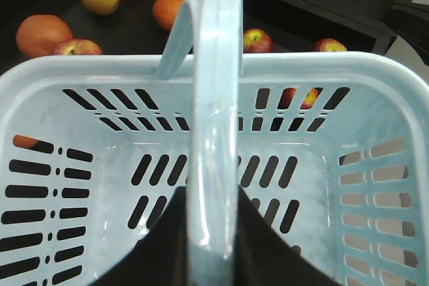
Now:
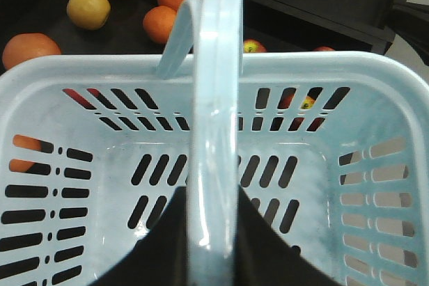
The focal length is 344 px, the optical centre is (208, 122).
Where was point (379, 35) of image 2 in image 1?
[384, 29]
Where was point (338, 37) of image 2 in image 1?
[343, 30]
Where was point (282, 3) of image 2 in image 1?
out of view
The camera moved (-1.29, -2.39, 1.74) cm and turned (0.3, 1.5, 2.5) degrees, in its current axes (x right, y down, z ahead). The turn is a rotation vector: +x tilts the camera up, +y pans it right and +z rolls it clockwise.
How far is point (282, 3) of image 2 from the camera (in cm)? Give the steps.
Match in image 1: out of view, so can't triangulate
Depth by eye ≈ 71.2 cm
